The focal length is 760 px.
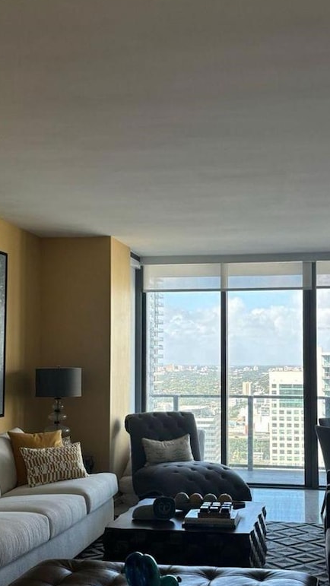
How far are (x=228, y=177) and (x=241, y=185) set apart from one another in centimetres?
24

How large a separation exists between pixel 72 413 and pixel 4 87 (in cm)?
450

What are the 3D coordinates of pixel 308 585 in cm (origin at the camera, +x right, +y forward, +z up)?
(61, 320, -125)

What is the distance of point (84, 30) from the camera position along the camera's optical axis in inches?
109

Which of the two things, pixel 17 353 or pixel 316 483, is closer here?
pixel 17 353

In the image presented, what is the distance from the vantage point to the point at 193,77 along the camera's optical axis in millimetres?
3250

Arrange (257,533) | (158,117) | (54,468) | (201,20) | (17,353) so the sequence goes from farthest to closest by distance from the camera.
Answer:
(17,353) > (54,468) > (257,533) > (158,117) > (201,20)

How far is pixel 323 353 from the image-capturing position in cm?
837

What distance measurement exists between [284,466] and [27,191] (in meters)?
4.60

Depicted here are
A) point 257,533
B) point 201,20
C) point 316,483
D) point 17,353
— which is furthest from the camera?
point 316,483

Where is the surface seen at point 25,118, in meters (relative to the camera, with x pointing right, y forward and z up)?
(-0.69, 3.77, 0.85)

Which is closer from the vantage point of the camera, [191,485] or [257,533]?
[257,533]

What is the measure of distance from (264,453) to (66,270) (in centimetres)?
303

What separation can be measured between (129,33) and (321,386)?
243 inches

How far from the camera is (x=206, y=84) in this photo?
3.33 m

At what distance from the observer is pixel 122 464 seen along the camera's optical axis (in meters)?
7.67

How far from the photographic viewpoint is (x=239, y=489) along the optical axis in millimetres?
6519

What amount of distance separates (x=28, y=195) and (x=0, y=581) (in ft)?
9.01

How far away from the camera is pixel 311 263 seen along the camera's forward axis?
27.4 ft

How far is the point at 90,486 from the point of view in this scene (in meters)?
5.55

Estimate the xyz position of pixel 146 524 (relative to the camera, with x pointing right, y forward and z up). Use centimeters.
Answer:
(-11, 462, -143)

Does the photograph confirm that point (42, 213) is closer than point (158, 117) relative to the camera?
No

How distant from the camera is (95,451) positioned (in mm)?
7287
